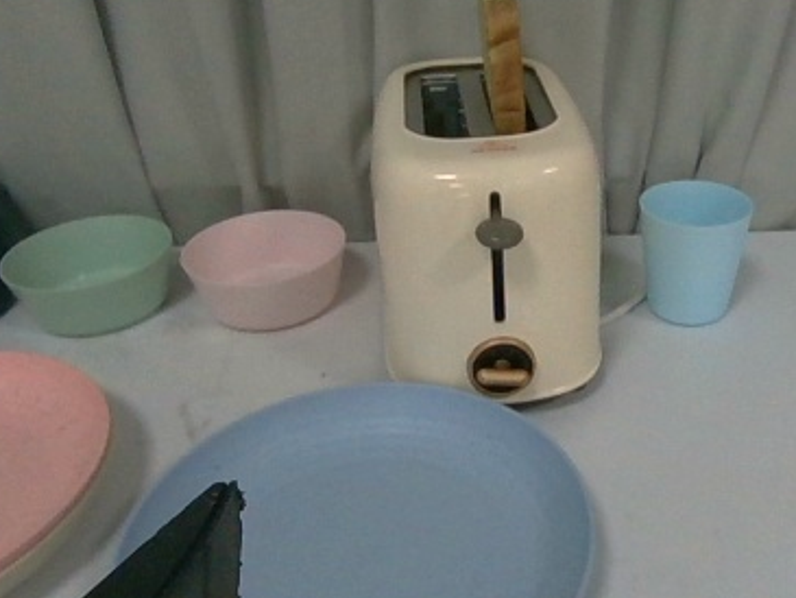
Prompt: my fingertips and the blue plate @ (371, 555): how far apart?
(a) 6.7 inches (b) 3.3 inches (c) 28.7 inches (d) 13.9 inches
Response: d

